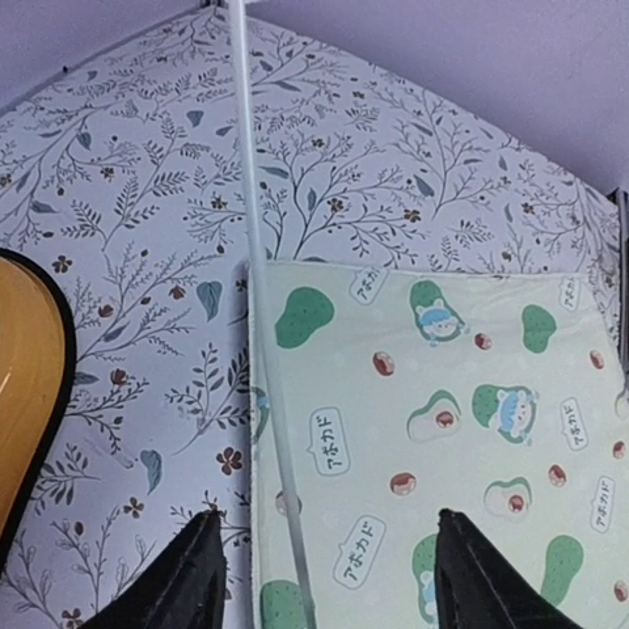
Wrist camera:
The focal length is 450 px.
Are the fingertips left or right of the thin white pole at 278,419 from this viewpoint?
right

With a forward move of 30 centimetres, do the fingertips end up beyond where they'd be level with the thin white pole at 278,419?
yes

